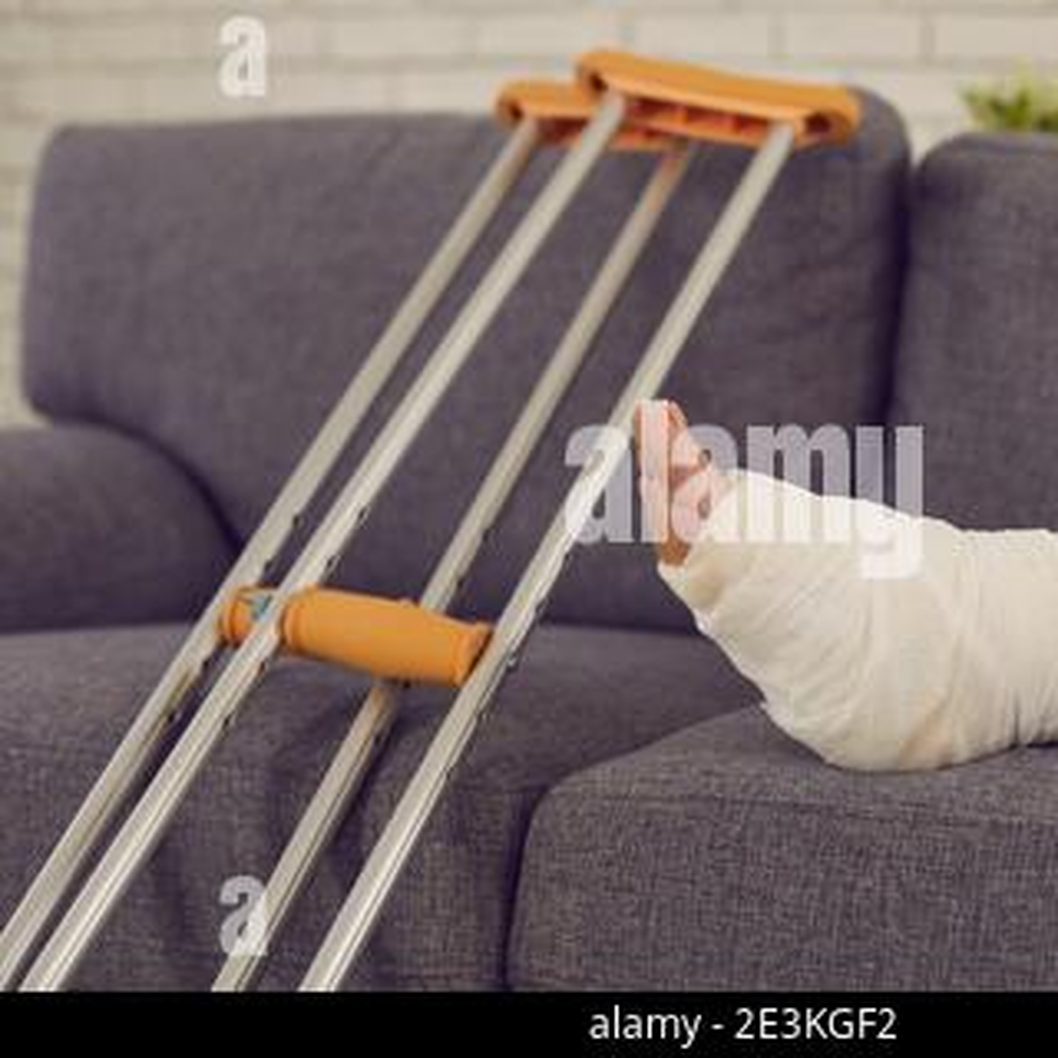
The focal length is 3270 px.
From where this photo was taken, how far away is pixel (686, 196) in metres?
2.57
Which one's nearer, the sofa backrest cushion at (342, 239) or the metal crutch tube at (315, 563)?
metal crutch tube
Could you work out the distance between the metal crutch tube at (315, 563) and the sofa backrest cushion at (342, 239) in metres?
0.56
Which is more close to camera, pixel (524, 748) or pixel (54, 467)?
pixel (524, 748)
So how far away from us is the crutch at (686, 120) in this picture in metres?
2.47
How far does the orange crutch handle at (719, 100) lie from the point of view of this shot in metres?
2.42
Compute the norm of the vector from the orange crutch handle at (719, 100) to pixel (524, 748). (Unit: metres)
0.55
